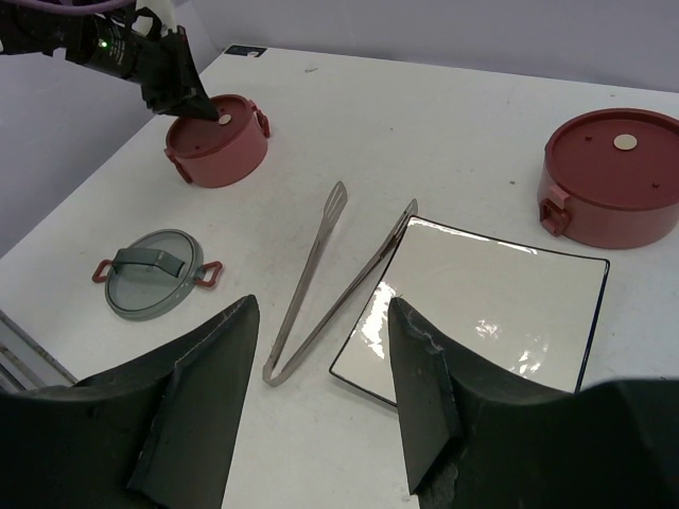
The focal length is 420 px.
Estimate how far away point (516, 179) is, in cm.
52.5
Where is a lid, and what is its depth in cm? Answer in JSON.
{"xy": [613, 158], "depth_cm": 43.0}
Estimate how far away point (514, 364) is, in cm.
39.1
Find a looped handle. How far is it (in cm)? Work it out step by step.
Location: (215, 265)
Endpoints: (203, 286), (213, 262)
Apparent span = √((213 − 203)² + (286 − 262)²) = 26 px
Physical span ≈ 3.6 cm
Distance = focal length × physical span ÷ apparent span = 420 × 3.6 ÷ 26 = 58.2 cm
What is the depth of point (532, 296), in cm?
42.0
